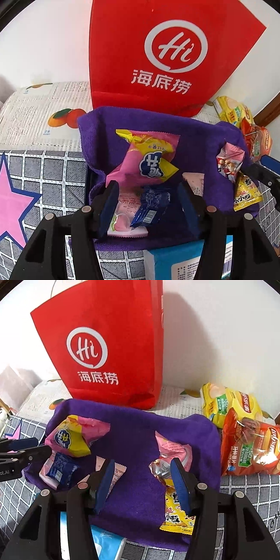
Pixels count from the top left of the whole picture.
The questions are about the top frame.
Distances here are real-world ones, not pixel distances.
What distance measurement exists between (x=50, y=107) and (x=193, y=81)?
11.10 inches

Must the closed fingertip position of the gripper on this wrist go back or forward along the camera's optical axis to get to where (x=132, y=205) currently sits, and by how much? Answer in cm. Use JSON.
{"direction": "forward", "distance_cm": 2.3}

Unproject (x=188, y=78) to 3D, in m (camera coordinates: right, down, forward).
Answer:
(0.074, -0.098, 0.180)

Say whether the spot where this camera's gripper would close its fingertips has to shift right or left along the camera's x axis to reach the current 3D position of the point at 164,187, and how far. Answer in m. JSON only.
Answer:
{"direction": "right", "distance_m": 0.025}

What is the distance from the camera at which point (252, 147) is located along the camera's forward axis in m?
0.246

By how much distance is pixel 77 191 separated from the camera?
0.547 feet

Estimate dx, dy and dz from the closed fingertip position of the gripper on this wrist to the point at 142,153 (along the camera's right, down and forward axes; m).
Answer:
(-0.005, -0.029, 0.022)

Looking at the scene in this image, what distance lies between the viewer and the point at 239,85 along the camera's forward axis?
1.026 feet

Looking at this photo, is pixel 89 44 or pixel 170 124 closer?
pixel 89 44

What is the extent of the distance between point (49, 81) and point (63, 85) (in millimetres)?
52

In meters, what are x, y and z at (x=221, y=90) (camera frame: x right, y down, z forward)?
(0.254, -0.163, 0.340)

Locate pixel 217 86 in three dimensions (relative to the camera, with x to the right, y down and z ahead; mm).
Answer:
(135, -100, 192)

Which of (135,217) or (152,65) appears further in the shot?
(152,65)

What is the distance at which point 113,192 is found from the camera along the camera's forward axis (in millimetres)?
97

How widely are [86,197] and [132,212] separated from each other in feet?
0.194

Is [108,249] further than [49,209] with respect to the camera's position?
No

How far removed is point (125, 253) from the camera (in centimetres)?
13.4

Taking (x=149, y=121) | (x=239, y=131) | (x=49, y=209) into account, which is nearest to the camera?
(x=49, y=209)

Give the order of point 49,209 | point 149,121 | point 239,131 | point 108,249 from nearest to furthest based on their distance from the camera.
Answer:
point 108,249 < point 49,209 < point 149,121 < point 239,131

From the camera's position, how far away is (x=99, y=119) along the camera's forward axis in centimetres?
20.0

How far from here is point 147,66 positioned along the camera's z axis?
16.6 centimetres

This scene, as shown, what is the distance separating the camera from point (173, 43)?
0.130m

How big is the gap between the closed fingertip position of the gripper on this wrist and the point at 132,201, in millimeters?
45

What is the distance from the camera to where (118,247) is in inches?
4.47

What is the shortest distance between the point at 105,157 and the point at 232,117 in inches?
12.76

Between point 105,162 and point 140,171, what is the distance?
0.070 m

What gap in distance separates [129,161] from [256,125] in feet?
1.179
